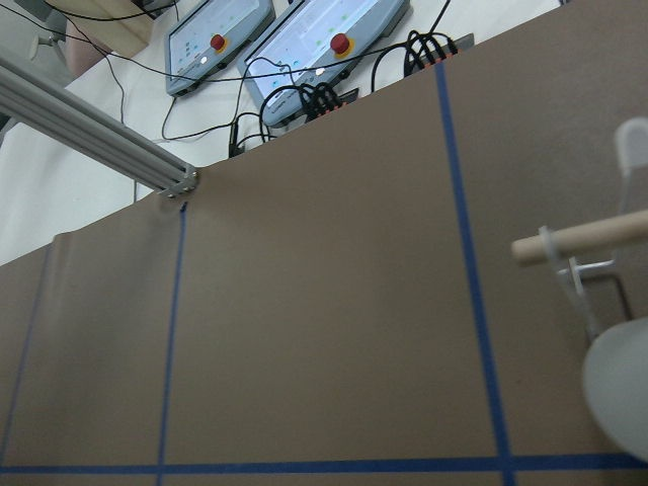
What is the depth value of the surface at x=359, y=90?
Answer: Looks like 70.7 centimeters.
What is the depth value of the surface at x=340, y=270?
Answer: Looks like 48.9 centimeters.
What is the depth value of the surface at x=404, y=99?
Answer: Looks like 51.9 centimeters.
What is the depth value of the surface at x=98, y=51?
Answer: Looks like 136.4 centimeters.
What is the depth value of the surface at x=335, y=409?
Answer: Looks like 43.8 centimeters.
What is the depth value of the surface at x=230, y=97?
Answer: Looks like 91.2 centimeters.
